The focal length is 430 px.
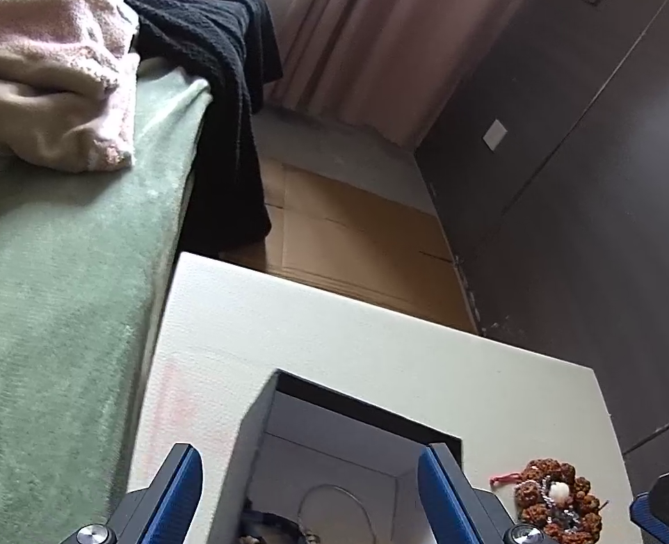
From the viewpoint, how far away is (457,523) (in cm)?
7.8

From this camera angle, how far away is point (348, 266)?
3.501 ft

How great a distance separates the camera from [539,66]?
1.097m

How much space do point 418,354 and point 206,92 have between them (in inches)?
16.46

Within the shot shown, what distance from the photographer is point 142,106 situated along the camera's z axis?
39.9 cm

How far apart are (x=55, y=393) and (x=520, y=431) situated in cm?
32.3

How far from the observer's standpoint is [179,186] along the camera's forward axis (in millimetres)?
357

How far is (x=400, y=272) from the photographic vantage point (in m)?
1.144

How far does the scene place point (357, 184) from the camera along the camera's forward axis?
4.525ft

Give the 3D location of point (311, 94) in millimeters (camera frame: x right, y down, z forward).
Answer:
(-75, -647, 1462)

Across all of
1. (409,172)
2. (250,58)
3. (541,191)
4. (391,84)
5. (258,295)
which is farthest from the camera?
(409,172)

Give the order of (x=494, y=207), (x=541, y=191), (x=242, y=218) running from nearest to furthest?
(x=242, y=218) → (x=541, y=191) → (x=494, y=207)

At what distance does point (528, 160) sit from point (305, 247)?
0.668 meters

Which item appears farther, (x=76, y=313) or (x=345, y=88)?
(x=345, y=88)

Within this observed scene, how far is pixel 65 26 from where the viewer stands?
0.930ft

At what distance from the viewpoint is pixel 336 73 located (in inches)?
55.23

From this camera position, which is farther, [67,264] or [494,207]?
[494,207]

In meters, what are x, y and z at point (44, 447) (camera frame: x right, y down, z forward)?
(-0.138, 0.079, 0.156)

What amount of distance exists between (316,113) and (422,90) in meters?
0.401

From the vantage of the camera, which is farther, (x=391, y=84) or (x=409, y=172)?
(x=409, y=172)

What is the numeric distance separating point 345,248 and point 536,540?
1053mm

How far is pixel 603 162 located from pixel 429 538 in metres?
0.967

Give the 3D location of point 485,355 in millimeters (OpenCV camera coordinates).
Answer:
(129, 67, 343)
